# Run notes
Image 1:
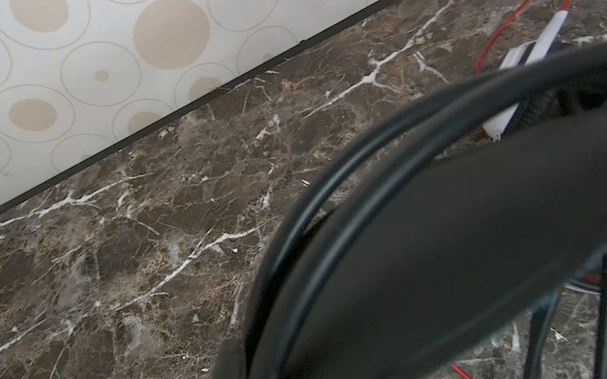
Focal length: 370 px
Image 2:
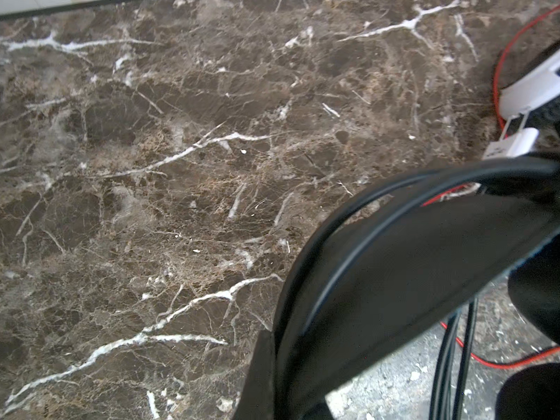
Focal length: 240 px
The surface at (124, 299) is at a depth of 0.256 m.
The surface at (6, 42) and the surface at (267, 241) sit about 0.409 m from each other.
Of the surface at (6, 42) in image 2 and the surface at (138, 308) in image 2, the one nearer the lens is the surface at (138, 308) in image 2.
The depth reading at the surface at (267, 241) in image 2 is 0.267 m.
